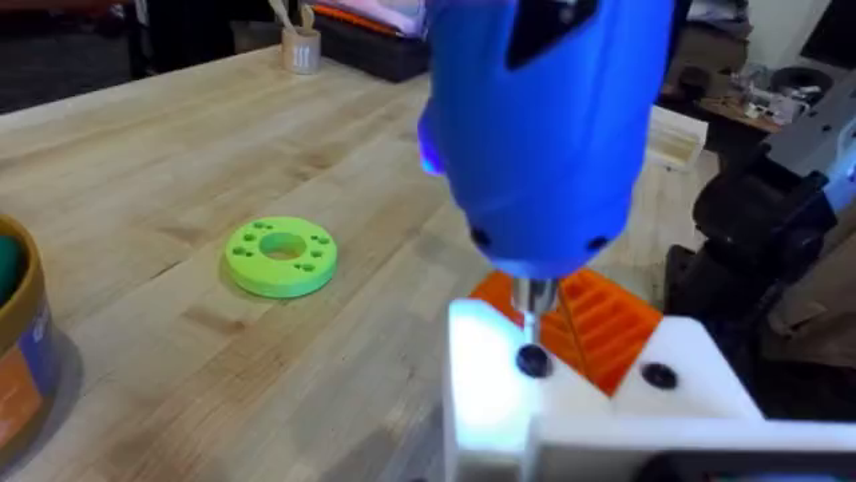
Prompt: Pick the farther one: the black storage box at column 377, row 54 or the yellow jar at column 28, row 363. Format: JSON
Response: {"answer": "black storage box"}

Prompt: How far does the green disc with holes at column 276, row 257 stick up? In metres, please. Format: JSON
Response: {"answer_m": 0.020}

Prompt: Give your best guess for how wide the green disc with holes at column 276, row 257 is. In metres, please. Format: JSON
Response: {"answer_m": 0.088}

